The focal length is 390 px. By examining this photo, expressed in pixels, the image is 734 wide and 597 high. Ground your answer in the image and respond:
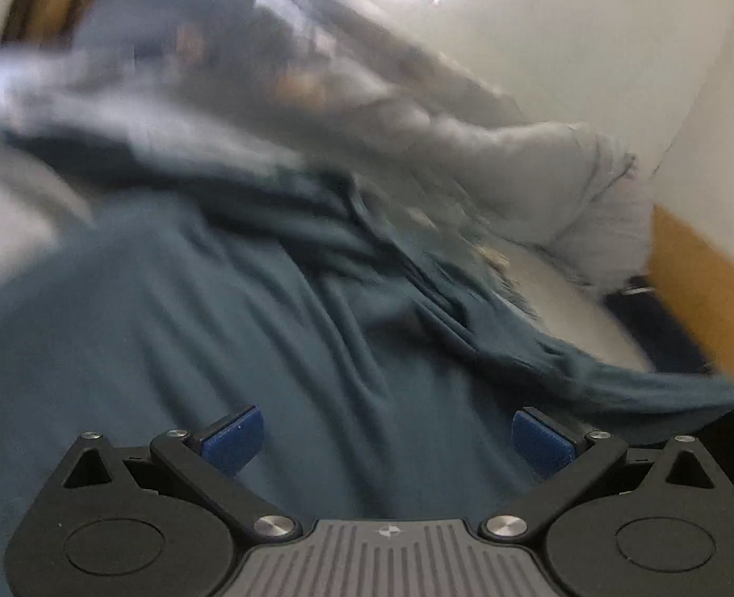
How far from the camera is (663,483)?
5.9 centimetres

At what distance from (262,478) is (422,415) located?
113mm

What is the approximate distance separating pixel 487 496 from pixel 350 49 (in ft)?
2.65

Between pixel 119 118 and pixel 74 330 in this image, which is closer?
pixel 74 330

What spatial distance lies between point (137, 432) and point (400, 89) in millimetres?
812

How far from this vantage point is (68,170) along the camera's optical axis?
236 mm

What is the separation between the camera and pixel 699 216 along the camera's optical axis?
3.331ft

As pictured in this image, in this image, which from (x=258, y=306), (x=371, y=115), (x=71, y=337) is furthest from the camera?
(x=371, y=115)

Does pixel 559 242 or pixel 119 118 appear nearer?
pixel 119 118

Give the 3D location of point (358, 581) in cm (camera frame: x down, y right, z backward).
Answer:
(4.1, -0.2, -4.6)

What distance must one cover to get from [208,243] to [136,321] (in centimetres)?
9.4

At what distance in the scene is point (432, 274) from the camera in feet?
1.12

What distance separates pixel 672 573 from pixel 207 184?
1.053 ft

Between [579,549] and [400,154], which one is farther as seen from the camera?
[400,154]

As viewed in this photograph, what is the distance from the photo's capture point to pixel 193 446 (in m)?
0.10

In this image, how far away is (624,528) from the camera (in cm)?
4.9

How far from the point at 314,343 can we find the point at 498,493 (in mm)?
148

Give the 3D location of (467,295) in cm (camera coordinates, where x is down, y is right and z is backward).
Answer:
(-0.3, 8.7, -33.3)

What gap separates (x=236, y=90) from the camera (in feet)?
1.73

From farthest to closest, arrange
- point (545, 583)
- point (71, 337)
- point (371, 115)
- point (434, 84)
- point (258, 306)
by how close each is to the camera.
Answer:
point (434, 84) → point (371, 115) → point (258, 306) → point (71, 337) → point (545, 583)

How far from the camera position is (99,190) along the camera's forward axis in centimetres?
24.5

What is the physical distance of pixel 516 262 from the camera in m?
0.75

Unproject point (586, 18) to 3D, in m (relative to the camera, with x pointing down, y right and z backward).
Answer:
(-1.015, 0.753, -0.966)
